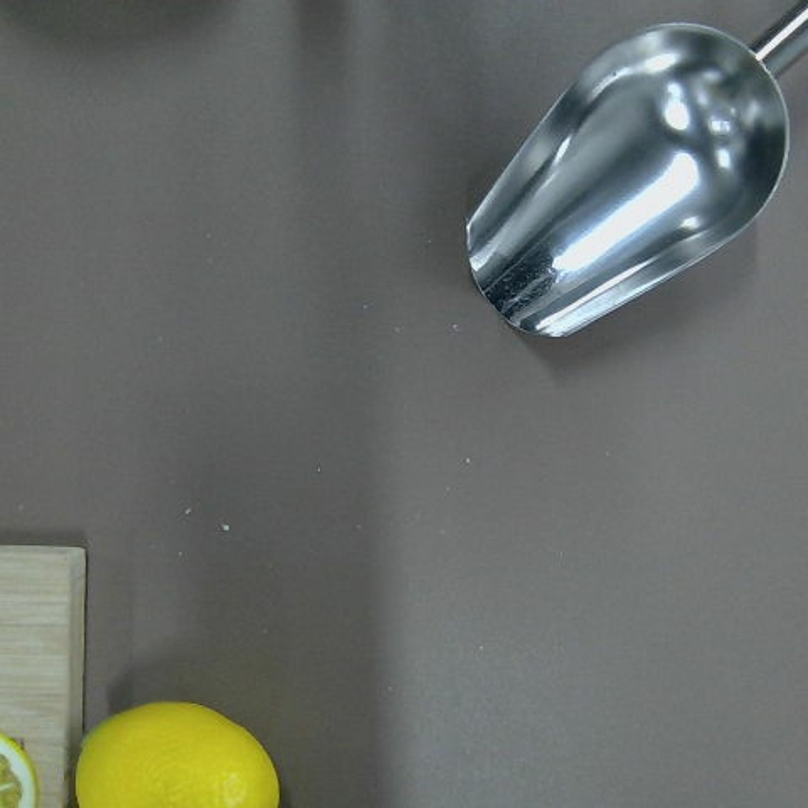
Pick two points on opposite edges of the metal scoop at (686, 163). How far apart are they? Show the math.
True size ≈ 9.7 cm
Endpoints: (585, 69), (749, 221)
Size in the image = √((749 - 585)² + (221 - 69)²) = 224 px
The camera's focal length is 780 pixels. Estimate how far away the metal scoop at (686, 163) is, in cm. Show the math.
Depth = focal length · true size / size in the image = 780 · 9.7 / 224 = 33.8 cm
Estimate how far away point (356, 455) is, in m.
0.368
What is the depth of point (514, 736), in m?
0.362
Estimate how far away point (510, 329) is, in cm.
36.7
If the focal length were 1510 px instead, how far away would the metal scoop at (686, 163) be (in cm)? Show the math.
Depth = focal length · true size / size in the image = 1510 · 9.7 / 224 = 65.4 cm
